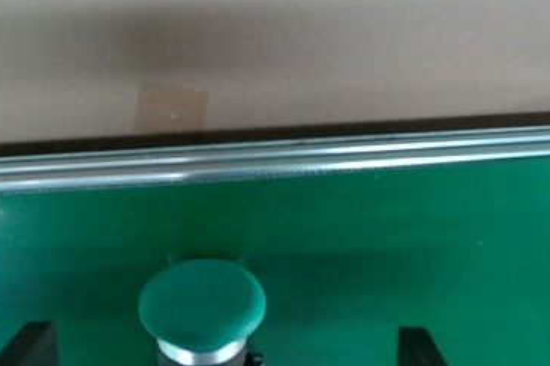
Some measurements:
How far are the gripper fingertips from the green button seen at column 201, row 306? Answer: 2.4cm
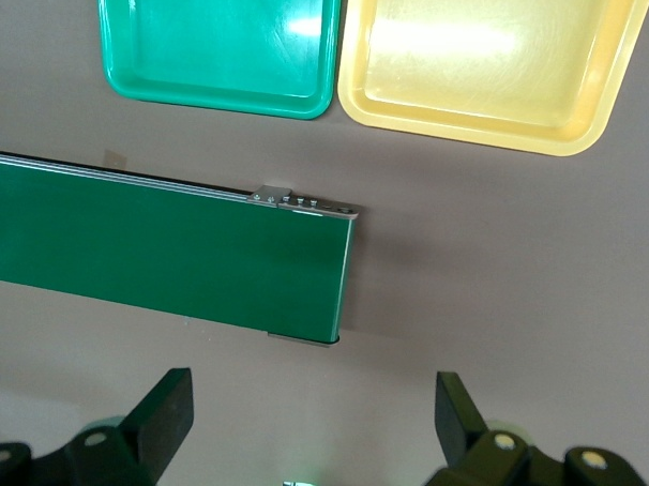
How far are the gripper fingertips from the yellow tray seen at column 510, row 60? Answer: 38.2cm
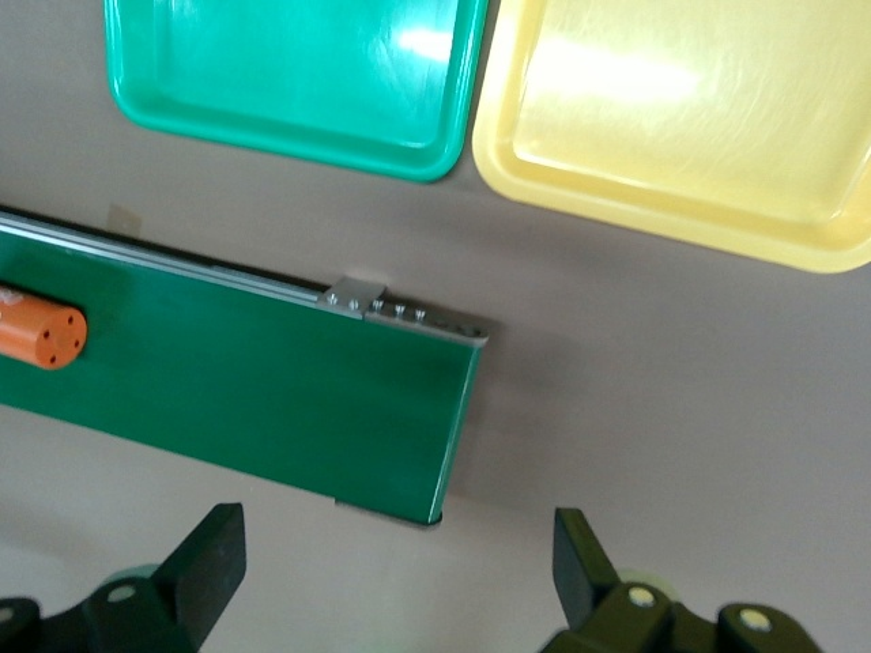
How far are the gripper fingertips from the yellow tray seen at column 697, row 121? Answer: 31.0cm
